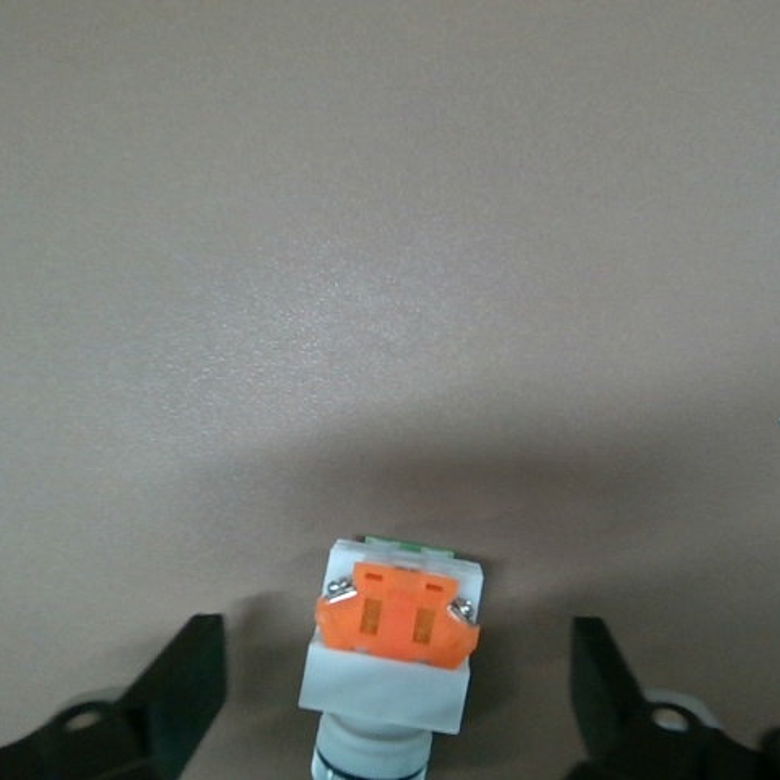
Let me know the depth of the orange block at pixel (x=392, y=645).
(a) 2.4 centimeters (b) 7.9 centimeters (c) 4.4 centimeters (d) 14.3 centimeters
Answer: (d) 14.3 centimeters
